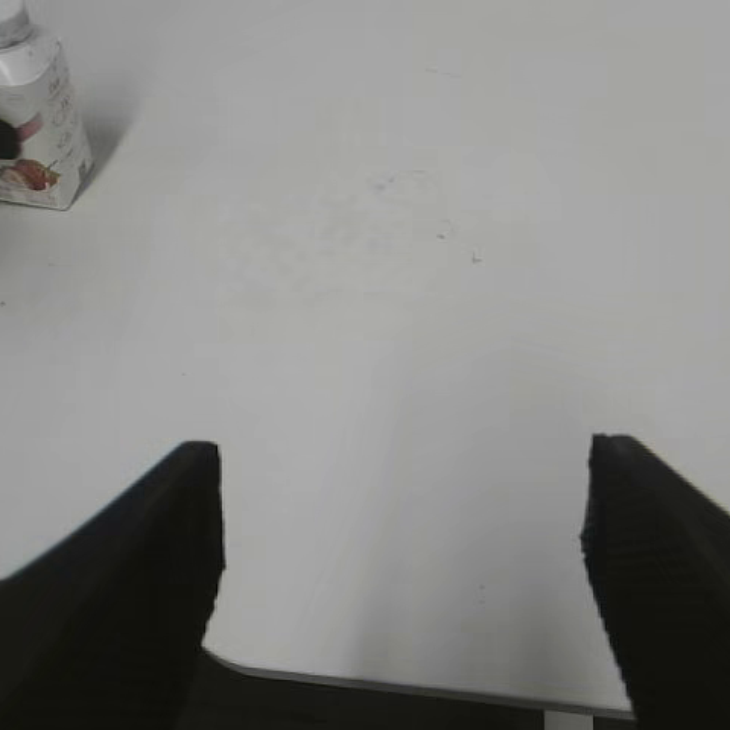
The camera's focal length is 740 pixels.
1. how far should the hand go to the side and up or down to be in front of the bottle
0.212 m left, then 0.038 m up
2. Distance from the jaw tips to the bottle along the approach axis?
0.335 m
